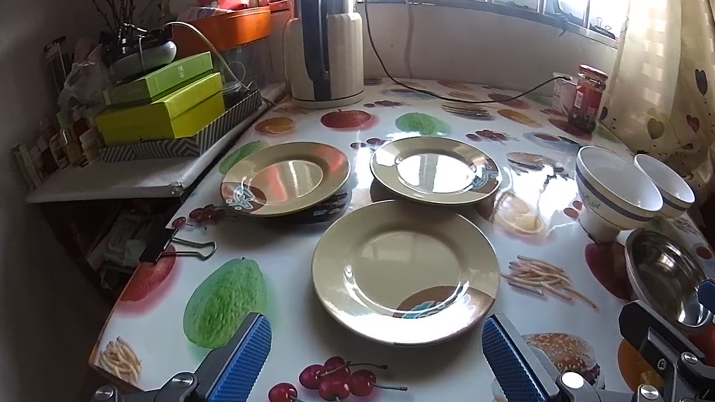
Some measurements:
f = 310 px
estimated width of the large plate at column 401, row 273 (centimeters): 14.7
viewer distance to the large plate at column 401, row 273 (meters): 0.243
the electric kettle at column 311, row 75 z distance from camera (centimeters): 43.8
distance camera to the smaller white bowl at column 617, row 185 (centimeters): 26.1
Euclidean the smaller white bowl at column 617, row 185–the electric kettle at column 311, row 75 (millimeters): 463
